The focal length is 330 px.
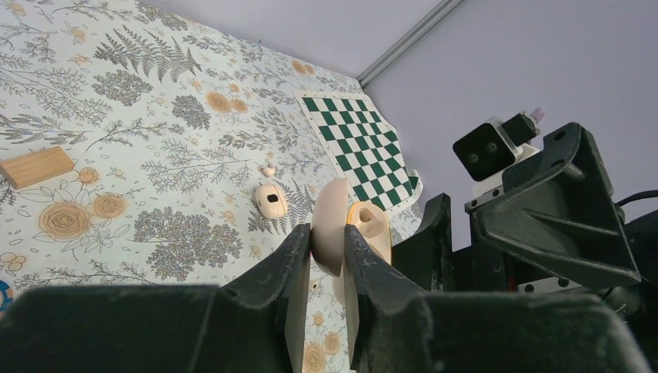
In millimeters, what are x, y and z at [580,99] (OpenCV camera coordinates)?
(504, -183, 666)

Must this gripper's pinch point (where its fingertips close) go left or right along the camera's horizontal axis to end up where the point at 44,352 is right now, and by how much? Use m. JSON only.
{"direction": "left", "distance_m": 0.024}

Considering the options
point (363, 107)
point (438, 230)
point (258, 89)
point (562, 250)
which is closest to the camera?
point (562, 250)

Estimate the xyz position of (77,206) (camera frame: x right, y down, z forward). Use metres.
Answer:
(-0.256, 0.016, 0.334)

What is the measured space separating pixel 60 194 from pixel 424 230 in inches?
13.73

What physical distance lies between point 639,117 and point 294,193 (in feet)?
2.130

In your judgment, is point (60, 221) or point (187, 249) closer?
point (60, 221)

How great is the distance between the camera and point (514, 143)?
0.864ft

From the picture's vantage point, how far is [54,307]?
0.033 meters

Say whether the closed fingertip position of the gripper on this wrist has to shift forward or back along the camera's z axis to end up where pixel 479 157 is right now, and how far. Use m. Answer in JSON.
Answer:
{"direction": "forward", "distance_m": 0.130}

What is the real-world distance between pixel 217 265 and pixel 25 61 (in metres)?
0.311

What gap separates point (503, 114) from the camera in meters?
0.759

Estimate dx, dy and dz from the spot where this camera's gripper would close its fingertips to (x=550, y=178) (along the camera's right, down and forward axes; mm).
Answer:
(118, -25, 24)

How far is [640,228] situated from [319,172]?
47.9 cm

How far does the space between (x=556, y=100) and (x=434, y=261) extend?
2.159 feet

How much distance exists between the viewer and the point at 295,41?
753 mm

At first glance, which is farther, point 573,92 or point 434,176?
point 434,176

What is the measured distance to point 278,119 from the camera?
0.629 metres

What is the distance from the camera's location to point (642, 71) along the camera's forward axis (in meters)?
0.607

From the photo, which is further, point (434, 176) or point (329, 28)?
point (434, 176)

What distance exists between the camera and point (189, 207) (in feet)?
1.373

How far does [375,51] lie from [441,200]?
73.5 cm

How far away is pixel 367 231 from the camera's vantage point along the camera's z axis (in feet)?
0.550

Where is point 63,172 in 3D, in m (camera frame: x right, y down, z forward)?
(-0.273, -0.018, 0.336)

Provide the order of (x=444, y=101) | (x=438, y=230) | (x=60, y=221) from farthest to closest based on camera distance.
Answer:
1. (x=444, y=101)
2. (x=60, y=221)
3. (x=438, y=230)

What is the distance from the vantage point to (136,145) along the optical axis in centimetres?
40.8

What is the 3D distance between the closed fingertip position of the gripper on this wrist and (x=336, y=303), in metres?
0.390
